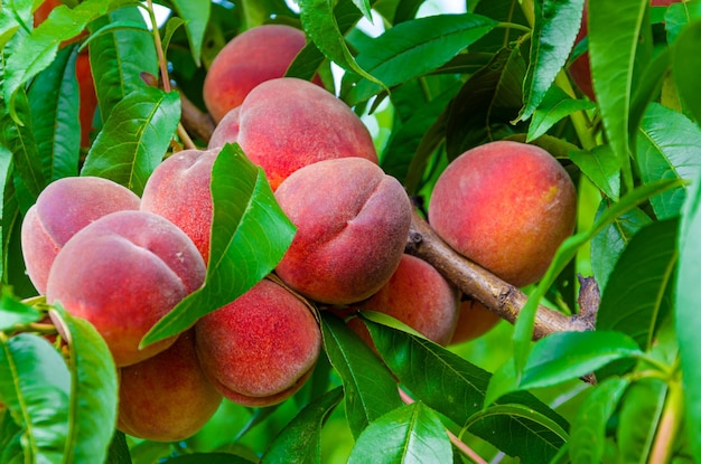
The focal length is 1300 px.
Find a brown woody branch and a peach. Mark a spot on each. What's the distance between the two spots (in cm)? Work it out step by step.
Brown woody branch: pixel (456, 264), depth ≈ 66.5 cm
Peach: pixel (293, 129), depth ≈ 62.7 cm
Difference in the image plane ≈ 10.5 cm
Depth difference = 66.5 - 62.7 = 3.8 cm
Straight-line distance = √(difference in the image plane² + depth difference²) = √(10.5² + 3.8²) = 11.2 cm
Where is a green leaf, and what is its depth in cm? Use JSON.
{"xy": [233, 240], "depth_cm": 52.5}
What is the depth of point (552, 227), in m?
0.66
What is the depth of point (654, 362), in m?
0.47
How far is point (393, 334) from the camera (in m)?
0.62
